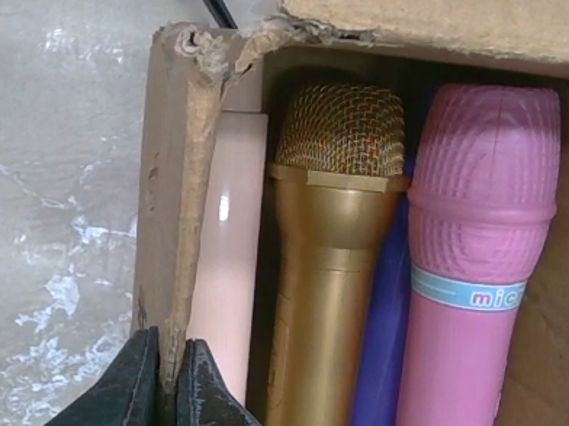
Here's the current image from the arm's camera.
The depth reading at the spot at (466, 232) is 7.9 in.
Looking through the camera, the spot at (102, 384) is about 4.0 in away.
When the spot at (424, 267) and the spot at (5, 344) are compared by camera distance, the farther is the spot at (5, 344).
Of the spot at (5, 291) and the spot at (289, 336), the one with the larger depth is the spot at (5, 291).
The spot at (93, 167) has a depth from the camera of 12.5 in.
